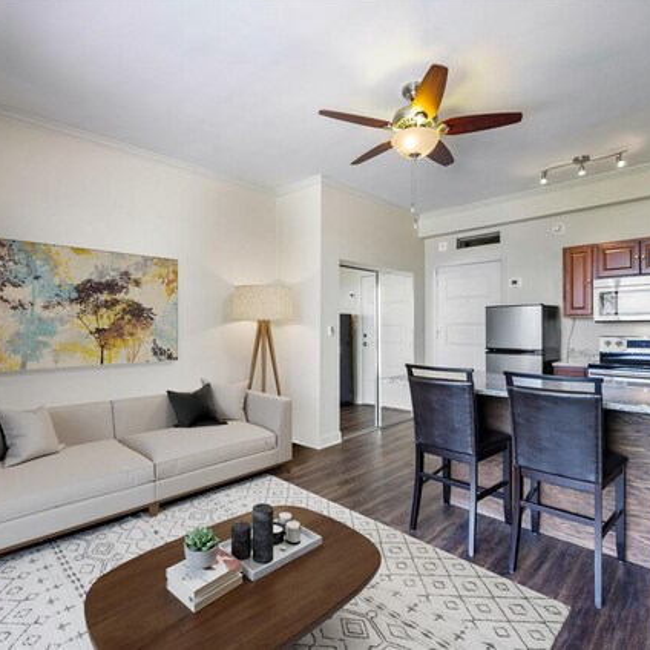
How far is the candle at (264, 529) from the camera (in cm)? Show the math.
Edges: (262, 502), (262, 564)
True size ≈ 25.0 cm
Size in pixels = 564 − 502 = 62 px
Focal length ≈ 410 px
Distance = focal length × true size / size in pixels = 410 × 25.0 / 62 = 165.3 cm
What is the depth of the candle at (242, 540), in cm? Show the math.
Edges: (241, 521), (240, 560)
True size ≈ 15.7 cm
Size in pixels = √((241 − 240)² + (560 − 521)²) = 39 px
Distance = focal length × true size / size in pixels = 410 × 15.7 / 39 = 165.1 cm
